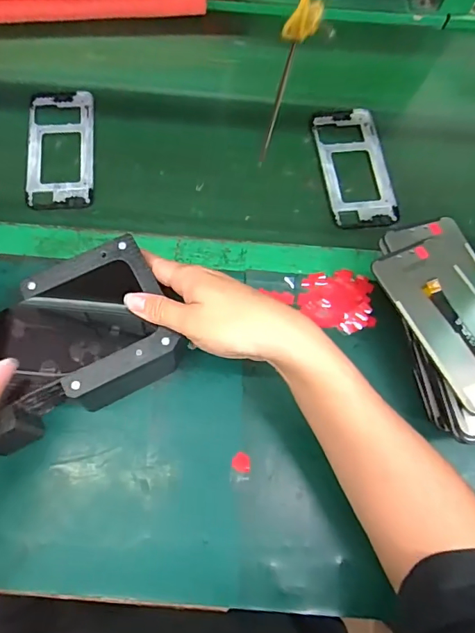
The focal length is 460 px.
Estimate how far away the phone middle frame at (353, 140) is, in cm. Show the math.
Edges: (340, 111), (369, 227)
Physical span ≈ 13.9 cm
Span in the image = √((369 - 340)² + (227 - 111)²) = 120 px
Depth = focal length · physical span / span in the image = 460 · 13.9 / 120 = 53.3 cm
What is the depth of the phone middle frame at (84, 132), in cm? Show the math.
Edges: (60, 93), (60, 208)
Physical span ≈ 13.4 cm
Span in the image = 208 - 93 = 115 px
Depth = focal length · physical span / span in the image = 460 · 13.4 / 115 = 53.6 cm
